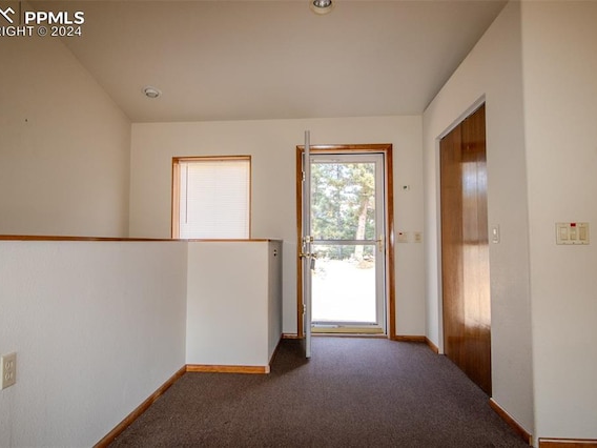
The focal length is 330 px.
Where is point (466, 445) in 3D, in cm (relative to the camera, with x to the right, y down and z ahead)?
(84, 111, 165)

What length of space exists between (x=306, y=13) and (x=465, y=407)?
2717 mm

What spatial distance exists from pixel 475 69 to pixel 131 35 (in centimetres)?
247

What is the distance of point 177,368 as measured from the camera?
2.35 m

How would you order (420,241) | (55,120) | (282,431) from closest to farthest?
(282,431), (55,120), (420,241)

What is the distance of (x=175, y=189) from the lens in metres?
3.55

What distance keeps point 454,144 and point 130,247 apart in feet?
8.26

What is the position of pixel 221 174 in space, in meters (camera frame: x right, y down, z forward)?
(-0.86, -0.55, 3.58)

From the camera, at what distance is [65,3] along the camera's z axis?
7.09ft

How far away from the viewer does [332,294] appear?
3720 millimetres

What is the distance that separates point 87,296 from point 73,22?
2078 millimetres

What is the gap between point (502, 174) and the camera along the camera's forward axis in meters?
1.92

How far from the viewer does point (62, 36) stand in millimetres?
2406

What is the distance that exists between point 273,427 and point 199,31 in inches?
103

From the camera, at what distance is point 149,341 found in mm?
1984

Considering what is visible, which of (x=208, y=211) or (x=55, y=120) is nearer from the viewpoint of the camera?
(x=55, y=120)

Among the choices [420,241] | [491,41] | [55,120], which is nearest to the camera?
[491,41]

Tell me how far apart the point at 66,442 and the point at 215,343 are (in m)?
1.20

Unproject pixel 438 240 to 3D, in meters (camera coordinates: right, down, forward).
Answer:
(1.27, 0.15, 3.00)

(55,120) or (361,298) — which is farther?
(361,298)

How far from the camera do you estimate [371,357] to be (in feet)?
9.47

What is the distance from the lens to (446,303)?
9.51ft

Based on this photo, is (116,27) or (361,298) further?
(361,298)
